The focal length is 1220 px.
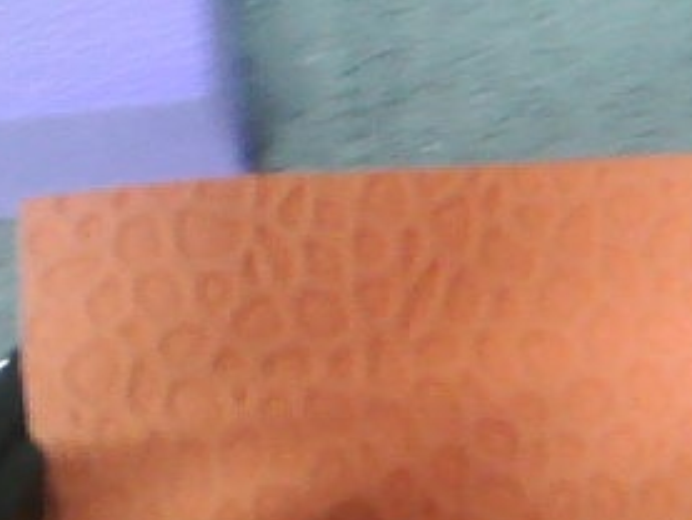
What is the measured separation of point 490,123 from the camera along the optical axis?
28.7cm

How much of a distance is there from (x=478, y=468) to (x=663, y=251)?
2.3 cm

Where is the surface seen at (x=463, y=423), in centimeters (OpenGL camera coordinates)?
(0.9, -1.2, -9.6)

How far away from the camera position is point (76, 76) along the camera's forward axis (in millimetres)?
230

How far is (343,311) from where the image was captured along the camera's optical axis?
9.6cm

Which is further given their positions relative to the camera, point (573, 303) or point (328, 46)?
point (328, 46)

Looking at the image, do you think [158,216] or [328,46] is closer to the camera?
[158,216]

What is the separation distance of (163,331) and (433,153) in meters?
0.20

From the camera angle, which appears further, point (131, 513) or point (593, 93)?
point (593, 93)

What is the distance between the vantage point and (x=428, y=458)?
9.5 centimetres

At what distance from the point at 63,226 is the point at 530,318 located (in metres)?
0.04

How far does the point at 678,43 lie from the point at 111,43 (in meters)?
0.14

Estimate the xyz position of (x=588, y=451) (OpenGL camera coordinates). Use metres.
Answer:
(0.019, -0.015, -0.096)

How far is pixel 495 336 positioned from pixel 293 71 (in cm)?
20.3

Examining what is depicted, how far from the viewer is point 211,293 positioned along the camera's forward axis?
9.6 cm

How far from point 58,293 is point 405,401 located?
2.8 centimetres

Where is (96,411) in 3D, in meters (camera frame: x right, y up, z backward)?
(-0.019, -0.011, -0.095)

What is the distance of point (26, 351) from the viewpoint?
96 mm

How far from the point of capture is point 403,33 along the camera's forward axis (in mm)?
293

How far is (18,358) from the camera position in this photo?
106 millimetres

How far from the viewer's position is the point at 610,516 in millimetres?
96
